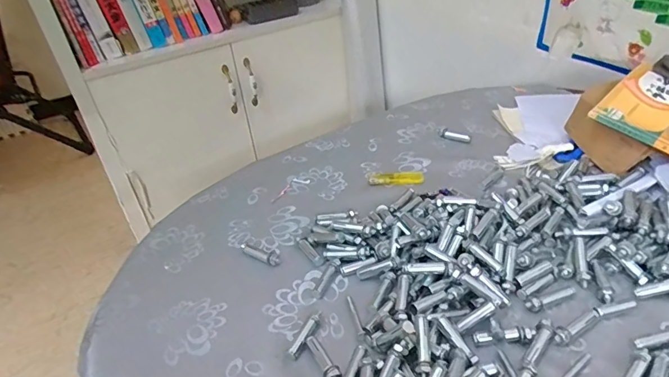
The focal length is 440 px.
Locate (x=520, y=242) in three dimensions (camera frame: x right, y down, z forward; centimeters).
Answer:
(21.0, 6.0, 49.9)

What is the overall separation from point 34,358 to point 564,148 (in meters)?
1.483

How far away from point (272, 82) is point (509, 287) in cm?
99.9

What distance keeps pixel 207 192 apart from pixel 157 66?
0.570 meters

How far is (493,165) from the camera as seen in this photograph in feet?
2.082

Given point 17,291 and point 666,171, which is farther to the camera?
point 17,291

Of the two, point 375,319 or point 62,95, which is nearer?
point 375,319

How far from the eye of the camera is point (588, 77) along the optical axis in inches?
32.67

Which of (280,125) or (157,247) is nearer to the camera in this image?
(157,247)

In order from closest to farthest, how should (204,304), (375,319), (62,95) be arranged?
(375,319) < (204,304) < (62,95)

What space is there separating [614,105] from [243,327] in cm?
54.4

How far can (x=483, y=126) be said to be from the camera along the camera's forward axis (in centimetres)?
73.0

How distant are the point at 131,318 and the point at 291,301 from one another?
0.171m

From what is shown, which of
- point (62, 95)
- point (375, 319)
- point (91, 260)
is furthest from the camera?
point (62, 95)

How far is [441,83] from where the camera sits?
1361 mm

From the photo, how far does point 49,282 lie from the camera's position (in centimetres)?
154.3

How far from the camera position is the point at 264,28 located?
1.205m

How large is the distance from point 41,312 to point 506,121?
5.024 feet

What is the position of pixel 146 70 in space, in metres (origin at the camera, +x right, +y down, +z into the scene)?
(-0.450, -0.282, 1.060)

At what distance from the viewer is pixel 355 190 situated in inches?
24.66

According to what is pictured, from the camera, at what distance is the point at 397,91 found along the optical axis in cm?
141.1

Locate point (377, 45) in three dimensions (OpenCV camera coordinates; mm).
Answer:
(133, -443, 1373)

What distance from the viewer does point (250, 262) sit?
0.524 metres
